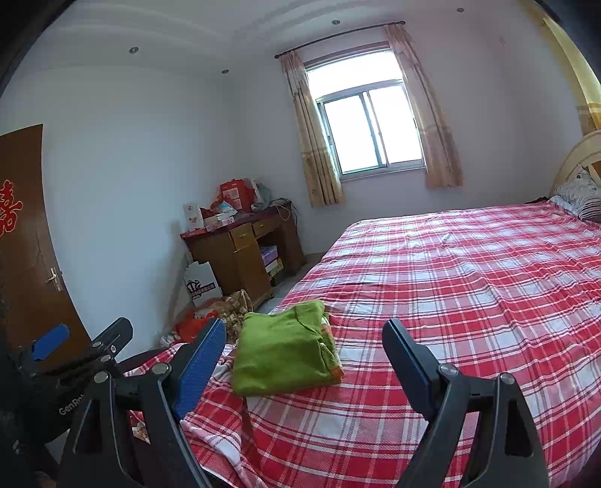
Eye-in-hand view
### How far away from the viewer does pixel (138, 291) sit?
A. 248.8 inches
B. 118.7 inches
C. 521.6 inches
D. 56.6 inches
D

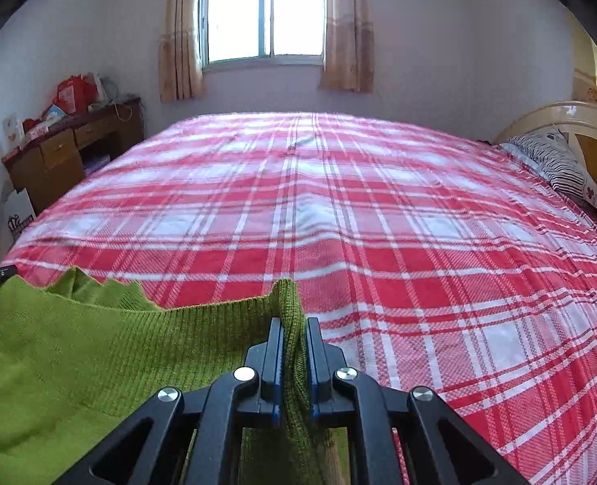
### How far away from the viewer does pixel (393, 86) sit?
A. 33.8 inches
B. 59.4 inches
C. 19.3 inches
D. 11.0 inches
B

